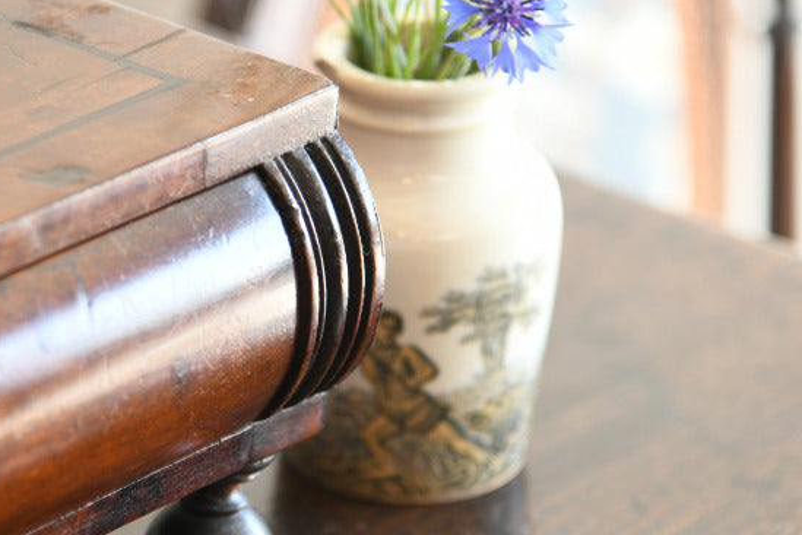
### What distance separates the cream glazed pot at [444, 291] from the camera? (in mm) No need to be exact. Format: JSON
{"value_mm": 701}

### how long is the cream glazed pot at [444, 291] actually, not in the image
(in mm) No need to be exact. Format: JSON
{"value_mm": 110}

